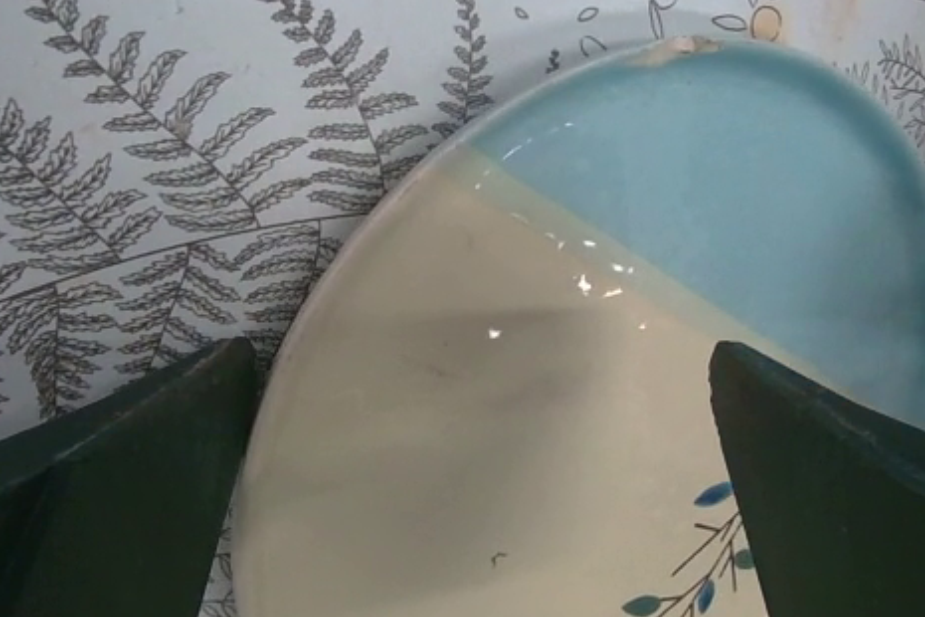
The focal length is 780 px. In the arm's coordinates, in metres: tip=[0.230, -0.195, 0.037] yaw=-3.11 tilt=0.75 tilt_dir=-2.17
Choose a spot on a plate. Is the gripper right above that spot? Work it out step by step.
Plate: at (492, 542)
Going straight down, the gripper lands at: (445, 333)
Gap right in the picture ~ 0.011 m
Gap up in the picture ~ -0.055 m
Picture right, in the arm's axes = (cos(yaw), sin(yaw)) = (cos(-3.11), sin(-3.11)) = (-1.000, -0.032)
Picture up, in the arm's axes = (-sin(yaw), cos(yaw)) = (0.032, -1.000)
Move = gap right * picture right + gap up * picture up = 0.011 * (-1.000, -0.032) + (-0.055) * (0.032, -1.000) = (-0.013, 0.055) m
New position = tip + move = (0.230, -0.195) + (-0.013, 0.055) = (0.217, -0.140) m
Length of the move = sqrt((-0.013)**2 + 0.055**2) = 0.057 m
Lined up (within 0.02 m)? 0.057 >= 0.02, so no
